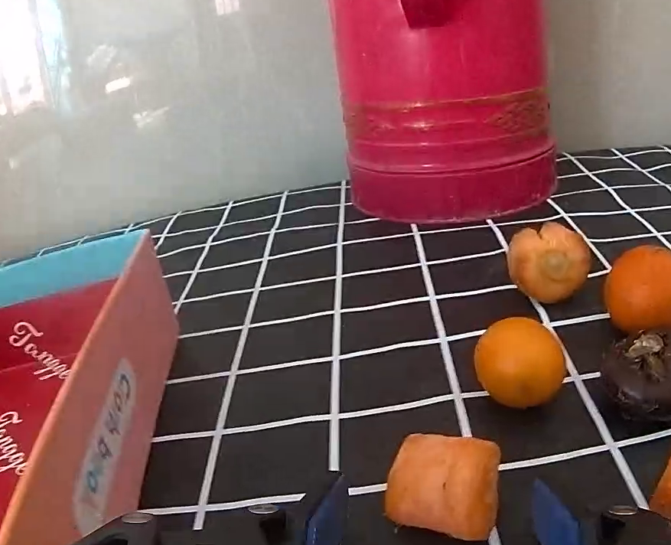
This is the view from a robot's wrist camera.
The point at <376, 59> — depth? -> Close to 329 mm.
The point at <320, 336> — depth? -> Close to 261 mm.
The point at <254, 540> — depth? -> Close to 86 mm.
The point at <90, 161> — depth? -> Close to 487 mm.
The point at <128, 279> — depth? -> Close to 220 mm.
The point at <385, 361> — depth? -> Close to 232 mm.
